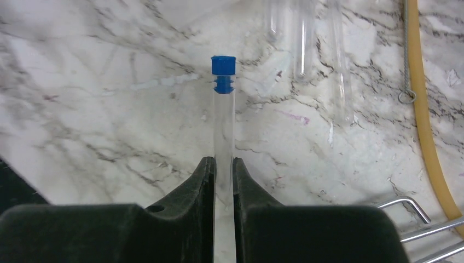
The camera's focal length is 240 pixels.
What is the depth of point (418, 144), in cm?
16.2
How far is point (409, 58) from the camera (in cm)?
15.9
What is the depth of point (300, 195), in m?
0.176
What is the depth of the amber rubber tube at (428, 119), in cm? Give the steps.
Actual span ≈ 13.5 cm
Endpoints: (408, 23), (449, 219)
Span in the image = √((449 - 408)² + (219 - 23)²) = 200 px
Depth = focal length × actual span / span in the image = 240 × 13.5 / 200 = 16.2 cm
